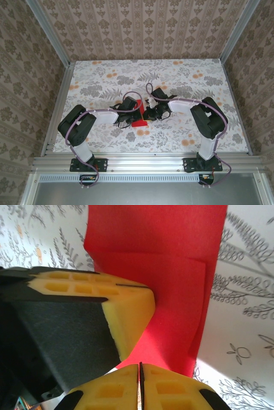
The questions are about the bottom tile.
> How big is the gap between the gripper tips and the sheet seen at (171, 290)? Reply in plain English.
Distance from the fingertips to the sheet seen at (171, 290): 48 millimeters.
